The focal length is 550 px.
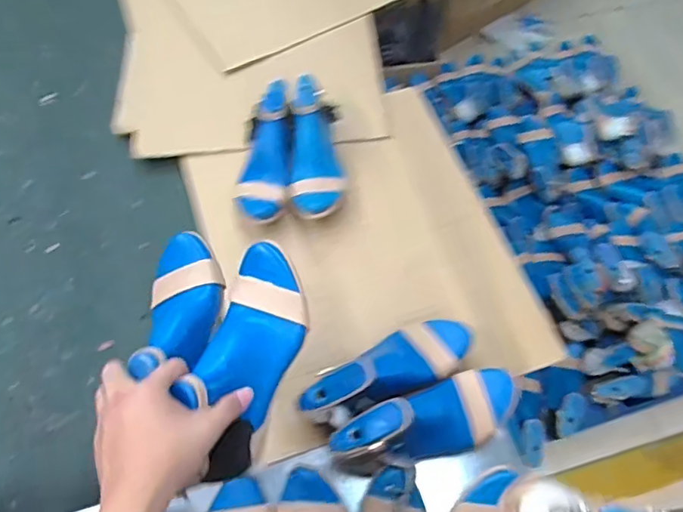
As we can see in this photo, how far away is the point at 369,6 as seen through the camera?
1.147 meters

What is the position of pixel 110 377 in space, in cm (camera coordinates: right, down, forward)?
(-21.0, 11.1, 49.9)

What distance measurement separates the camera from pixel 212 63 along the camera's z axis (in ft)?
3.517

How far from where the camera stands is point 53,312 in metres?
0.856

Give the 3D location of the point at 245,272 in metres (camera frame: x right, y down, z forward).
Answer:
(-0.103, 0.017, 0.589)

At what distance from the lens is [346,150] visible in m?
0.944

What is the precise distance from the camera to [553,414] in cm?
132.1

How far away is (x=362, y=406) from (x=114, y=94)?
30.77 inches

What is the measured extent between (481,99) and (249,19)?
1.012 meters

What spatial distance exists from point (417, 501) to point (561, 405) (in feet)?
2.796

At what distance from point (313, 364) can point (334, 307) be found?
8.9 centimetres

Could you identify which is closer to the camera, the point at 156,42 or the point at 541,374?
the point at 156,42

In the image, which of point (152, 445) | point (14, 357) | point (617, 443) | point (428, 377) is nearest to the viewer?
point (152, 445)

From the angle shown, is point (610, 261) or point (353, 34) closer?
point (353, 34)

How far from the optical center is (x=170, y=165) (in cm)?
98.8

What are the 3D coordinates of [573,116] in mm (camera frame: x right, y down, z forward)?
(764, -460, 1828)

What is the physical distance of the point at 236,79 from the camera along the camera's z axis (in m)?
1.052

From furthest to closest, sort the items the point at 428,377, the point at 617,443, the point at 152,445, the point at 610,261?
the point at 617,443 > the point at 610,261 > the point at 428,377 > the point at 152,445

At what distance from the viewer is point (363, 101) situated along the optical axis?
3.326 ft

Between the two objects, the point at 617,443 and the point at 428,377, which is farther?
the point at 617,443

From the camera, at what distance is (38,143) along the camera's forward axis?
39.65 inches

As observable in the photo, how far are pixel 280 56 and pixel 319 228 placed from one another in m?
0.409

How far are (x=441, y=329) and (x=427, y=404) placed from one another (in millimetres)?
103
